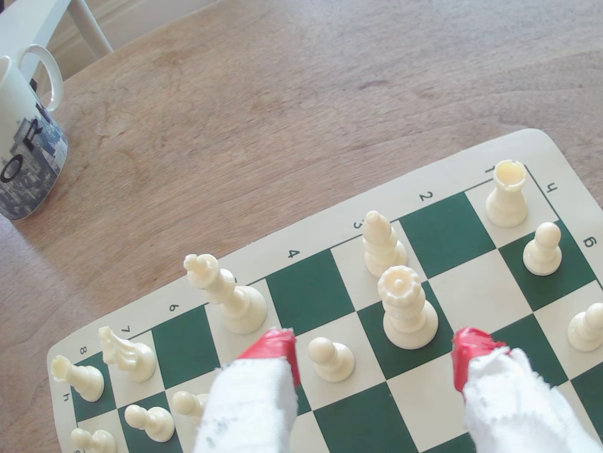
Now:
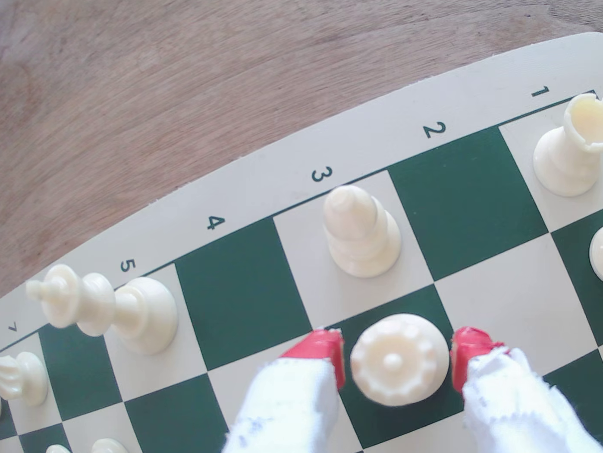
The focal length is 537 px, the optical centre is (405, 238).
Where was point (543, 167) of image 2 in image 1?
[491, 211]
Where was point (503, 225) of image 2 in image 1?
[468, 246]
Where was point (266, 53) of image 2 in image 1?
[321, 155]
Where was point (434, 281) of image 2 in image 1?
[427, 279]
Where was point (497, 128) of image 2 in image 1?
[464, 192]
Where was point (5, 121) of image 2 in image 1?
[115, 191]
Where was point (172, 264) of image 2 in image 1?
[264, 279]
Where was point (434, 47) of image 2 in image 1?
[425, 149]
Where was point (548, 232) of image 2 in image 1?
[496, 248]
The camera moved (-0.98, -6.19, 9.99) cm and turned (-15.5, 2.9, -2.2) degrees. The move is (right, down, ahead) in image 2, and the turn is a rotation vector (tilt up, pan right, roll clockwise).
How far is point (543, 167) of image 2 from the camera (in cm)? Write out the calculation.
Same point in image 1: (491, 211)
Lens distortion: small
Without the rotation = (491, 211) rotated by (15.5, -2.9, 2.2) degrees = (471, 63)
Shift in y = 63 − 167 = -104 px
Pixels from centre = 63 − 238 = -175 px
Depth = (focal length × move down − pixels from centre × move ahead) ÷ shift = (537 × (-6.19) − (-175) × 9.99) ÷ (-104) = (-3324.03 − (-1748.25)) ÷ (-104) = -1575.78 ÷ (-104) = 15.2 cm
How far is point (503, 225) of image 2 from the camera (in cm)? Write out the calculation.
Same point in image 1: (468, 246)
Lens distortion: small
Without the rotation = (468, 246) rotated by (15.5, -2.9, 2.2) degrees = (445, 100)
Shift in y = 100 − 225 = -125 px
Pixels from centre = 100 − 238 = -138 px
Depth = (focal length × move down − pixels from centre × move ahead) ÷ shift = (537 × (-6.19) − (-138) × 9.99) ÷ (-125) = (-3324.03 − (-1378.62)) ÷ (-125) = -1945.41 ÷ (-125) = 15.6 cm
